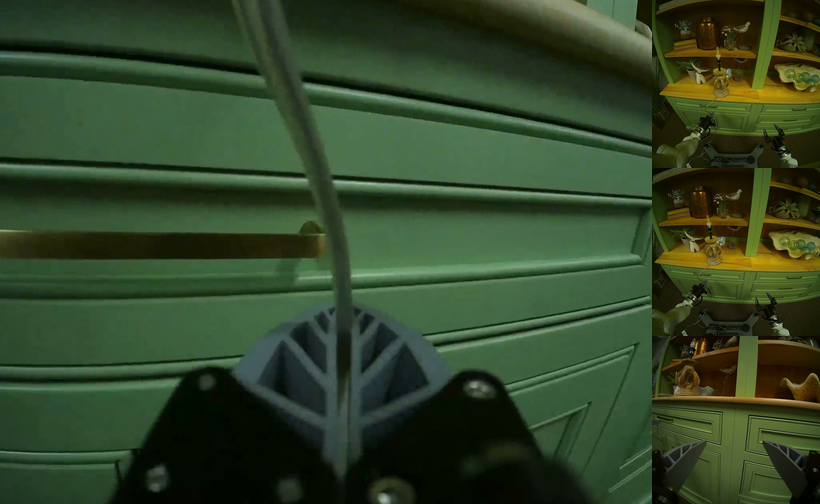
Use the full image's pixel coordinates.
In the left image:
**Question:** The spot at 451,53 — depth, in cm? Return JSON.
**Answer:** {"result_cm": 16.6}

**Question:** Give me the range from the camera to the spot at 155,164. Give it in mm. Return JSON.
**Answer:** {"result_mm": 145}

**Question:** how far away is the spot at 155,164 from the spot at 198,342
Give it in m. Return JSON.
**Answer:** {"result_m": 0.081}

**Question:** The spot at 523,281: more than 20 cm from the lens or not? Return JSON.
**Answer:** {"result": true}

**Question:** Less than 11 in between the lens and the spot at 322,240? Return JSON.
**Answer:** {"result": true}

